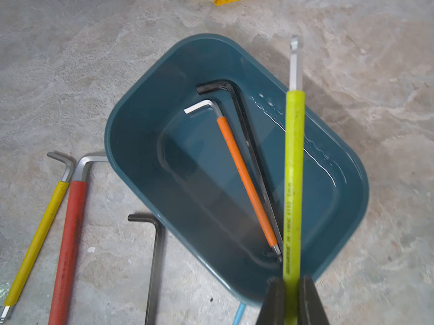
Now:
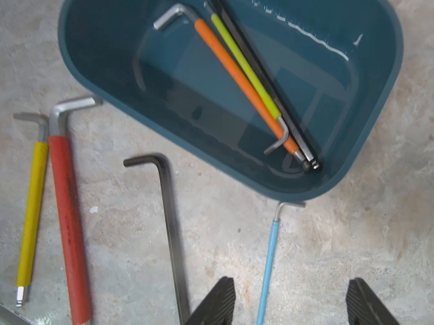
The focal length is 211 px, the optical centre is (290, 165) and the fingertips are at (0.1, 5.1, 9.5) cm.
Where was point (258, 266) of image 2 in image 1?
out of view
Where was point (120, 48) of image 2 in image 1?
[152, 122]
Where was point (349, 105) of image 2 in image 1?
[327, 216]
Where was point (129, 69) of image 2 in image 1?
[153, 141]
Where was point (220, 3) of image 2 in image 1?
[241, 110]
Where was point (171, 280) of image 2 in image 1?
out of view
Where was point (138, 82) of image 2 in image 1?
[158, 153]
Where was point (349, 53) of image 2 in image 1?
[333, 175]
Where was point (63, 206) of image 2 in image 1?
[66, 243]
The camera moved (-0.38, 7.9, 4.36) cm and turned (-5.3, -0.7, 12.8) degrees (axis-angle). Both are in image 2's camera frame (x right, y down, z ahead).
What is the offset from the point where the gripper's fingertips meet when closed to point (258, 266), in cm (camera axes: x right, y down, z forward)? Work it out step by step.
In image 1: out of view, so can't triangulate
Estimated depth ≈ 21.8 cm
Right of the camera ≈ -3.3 cm
Down from the camera ≈ 9.7 cm
From the fingertips = (right, down, depth) − fingertips = (-3.3, 9.7, 21.8) − (0.1, 5.1, 9.5) = (-3.4, 4.6, 12.3) cm
Is that point where the fingertips would close? no
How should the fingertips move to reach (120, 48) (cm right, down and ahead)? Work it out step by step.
In image 1: (152, 122)
Lens distortion: small
Without the rotation = (152, 122) rotated by (5.3, 0.7, -12.8) degrees = (145, 134)
Shift in y = 134 − 48 = 86 px
Pixels from centre = 134 − 165 = -31 px
Depth = (focal length × move down − pixels from centre × move ahead) ÷ shift = (211 × 7.9 − (-31) × 4.36) ÷ 86 = (1666.9 − (-135.16)) ÷ 86 = 1802.06 ÷ 86 = 21.0 cm
Right of the camera ≈ -17.0 cm
Down from the camera ≈ -11.0 cm
From the fingertips = (right, down, depth) − fingertips = (-17.0, -11.0, 21.0) − (0.1, 5.1, 9.5) = (-17.1, -16.1, 11.5) cm
Is that point where the fingertips would close? no
